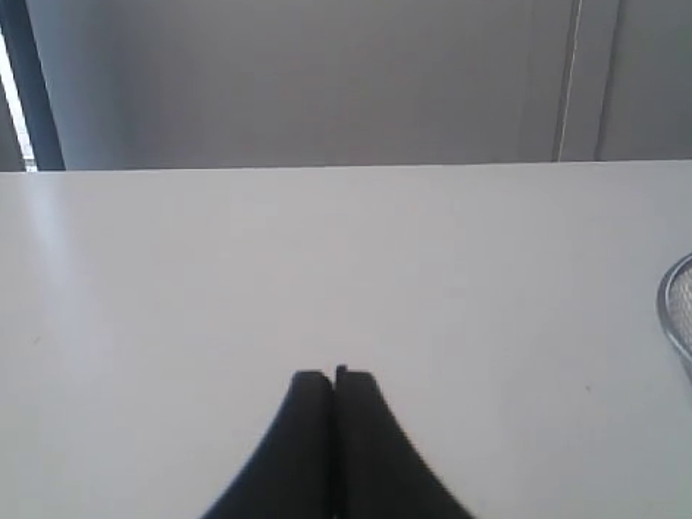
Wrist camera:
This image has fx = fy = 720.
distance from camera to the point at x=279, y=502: 0.08 m
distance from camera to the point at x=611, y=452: 0.39 m
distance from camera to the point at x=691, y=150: 1.05 m
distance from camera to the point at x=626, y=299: 0.52 m
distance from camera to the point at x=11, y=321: 0.51 m
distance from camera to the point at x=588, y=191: 0.69 m
